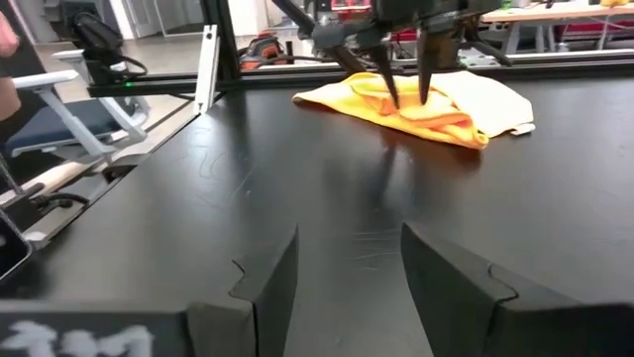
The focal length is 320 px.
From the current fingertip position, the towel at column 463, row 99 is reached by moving 15cm to the right, 1cm up and 27cm forward.
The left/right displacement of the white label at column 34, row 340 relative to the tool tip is 4cm to the left.
